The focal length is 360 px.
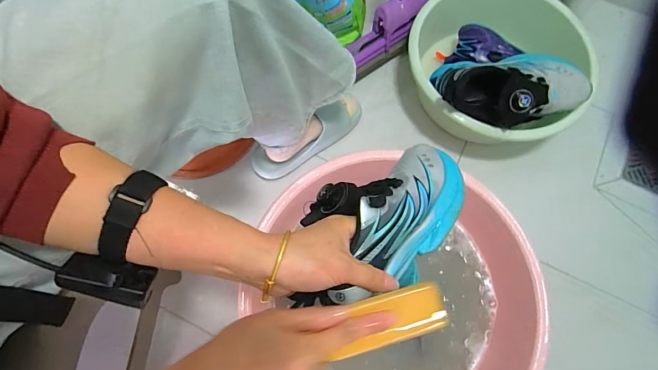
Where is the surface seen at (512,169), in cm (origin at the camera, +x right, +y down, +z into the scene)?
(40.3, -3.5, 78.1)

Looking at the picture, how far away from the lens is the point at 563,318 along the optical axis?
667 millimetres

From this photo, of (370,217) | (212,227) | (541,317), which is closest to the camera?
(212,227)

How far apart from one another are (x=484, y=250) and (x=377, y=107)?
0.39 m

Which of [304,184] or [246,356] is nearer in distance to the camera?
[246,356]

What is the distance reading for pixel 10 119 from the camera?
0.798 ft

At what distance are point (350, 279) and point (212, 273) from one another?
115mm

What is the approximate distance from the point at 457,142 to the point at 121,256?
2.271 ft

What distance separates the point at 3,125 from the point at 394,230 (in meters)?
0.31

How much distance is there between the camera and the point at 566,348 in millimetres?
642

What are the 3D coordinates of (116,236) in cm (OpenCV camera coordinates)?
(-16.1, 3.9, 26.8)

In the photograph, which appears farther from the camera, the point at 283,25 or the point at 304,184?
the point at 304,184

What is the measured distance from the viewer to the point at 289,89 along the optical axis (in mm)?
495

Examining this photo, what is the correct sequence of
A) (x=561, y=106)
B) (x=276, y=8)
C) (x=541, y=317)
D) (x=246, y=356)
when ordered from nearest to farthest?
1. (x=246, y=356)
2. (x=276, y=8)
3. (x=541, y=317)
4. (x=561, y=106)

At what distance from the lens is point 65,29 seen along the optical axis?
10.55 inches

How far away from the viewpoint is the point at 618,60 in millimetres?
863

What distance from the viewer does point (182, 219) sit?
0.28m

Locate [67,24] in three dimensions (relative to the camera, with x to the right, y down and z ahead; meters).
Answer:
(-0.197, -0.121, 0.267)

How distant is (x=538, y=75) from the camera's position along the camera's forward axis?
641mm

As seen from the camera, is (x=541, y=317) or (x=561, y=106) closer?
(x=541, y=317)

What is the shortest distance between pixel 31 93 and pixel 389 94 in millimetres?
680

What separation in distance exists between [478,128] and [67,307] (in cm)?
67.8

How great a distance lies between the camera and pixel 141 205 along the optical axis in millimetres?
272
